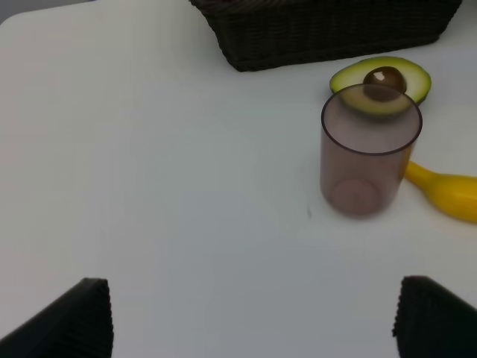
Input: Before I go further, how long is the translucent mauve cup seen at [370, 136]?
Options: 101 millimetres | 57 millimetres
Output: 101 millimetres
